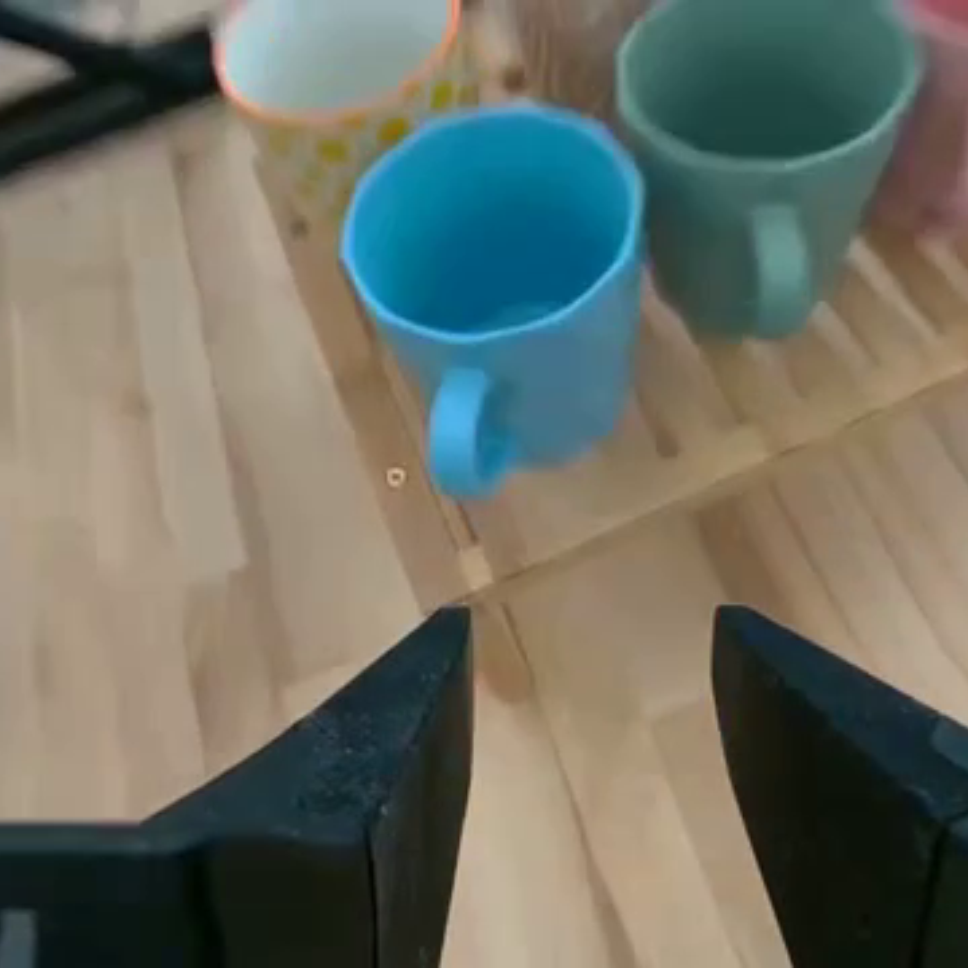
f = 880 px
**Up or down from the gripper's aim in the wrist cam: how far to the blue mug seen at column 501, row 205 in cm? Answer in JSON. Use signs: + is down.**
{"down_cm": -4.1}

**left or right for the blue mug seen at column 501, row 205
Answer in JSON.**
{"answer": "left"}

**Estimate the straight-line distance from the gripper tips to the dull green mug seen at column 770, row 84. (in cm) Answer in JSON.**
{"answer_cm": 25.7}

**Is the blue mug seen at column 501, row 205 beyond where the jaws end up after a 36 centimetres advance along their pointing direction? Answer in JSON.**
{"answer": false}

